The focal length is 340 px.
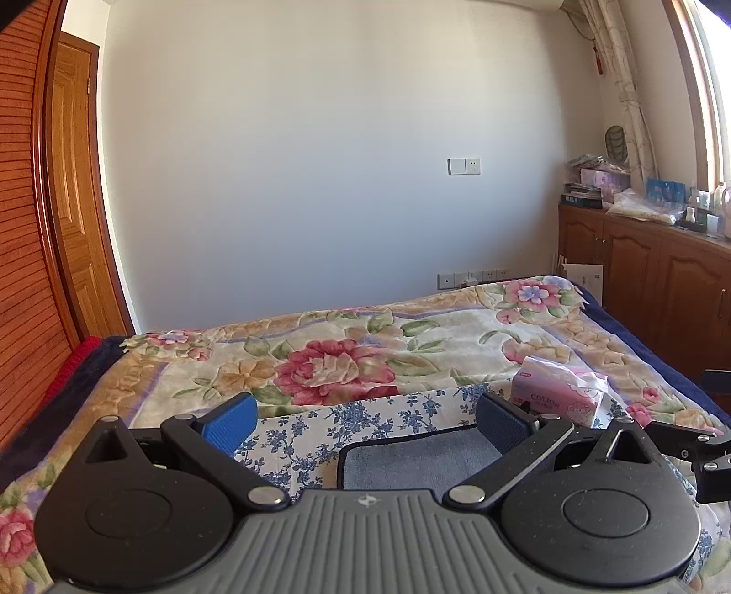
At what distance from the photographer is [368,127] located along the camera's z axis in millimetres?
1455

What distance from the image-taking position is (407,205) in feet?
5.30

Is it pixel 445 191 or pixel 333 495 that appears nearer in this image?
pixel 333 495

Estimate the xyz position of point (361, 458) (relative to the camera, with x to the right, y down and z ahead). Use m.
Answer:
(-0.011, 0.202, 0.456)

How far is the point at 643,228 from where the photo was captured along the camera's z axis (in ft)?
3.40

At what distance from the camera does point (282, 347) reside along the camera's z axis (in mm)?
854

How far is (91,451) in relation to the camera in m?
0.06

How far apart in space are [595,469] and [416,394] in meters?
0.54

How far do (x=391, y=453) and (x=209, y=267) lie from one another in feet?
5.01

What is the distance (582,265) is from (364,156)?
1210 millimetres

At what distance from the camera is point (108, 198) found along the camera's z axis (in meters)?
1.40

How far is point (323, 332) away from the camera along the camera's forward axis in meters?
0.89

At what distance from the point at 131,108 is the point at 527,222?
2280 millimetres

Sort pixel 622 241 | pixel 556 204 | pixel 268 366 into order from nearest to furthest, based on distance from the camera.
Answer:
1. pixel 268 366
2. pixel 622 241
3. pixel 556 204

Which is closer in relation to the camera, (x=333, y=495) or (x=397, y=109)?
(x=333, y=495)

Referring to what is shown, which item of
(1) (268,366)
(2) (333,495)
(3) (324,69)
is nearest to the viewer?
(2) (333,495)

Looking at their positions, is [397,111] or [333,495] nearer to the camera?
[333,495]

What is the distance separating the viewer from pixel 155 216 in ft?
4.87

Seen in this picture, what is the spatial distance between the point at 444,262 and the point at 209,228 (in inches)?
48.31

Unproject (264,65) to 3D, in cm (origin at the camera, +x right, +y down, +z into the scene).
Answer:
(-51.3, -122.9, 126.9)

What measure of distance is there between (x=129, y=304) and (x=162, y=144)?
0.91m

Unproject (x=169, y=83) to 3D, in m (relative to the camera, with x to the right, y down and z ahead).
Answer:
(-1.032, -1.206, 1.218)

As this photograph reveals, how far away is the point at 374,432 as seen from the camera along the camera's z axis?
0.52 meters
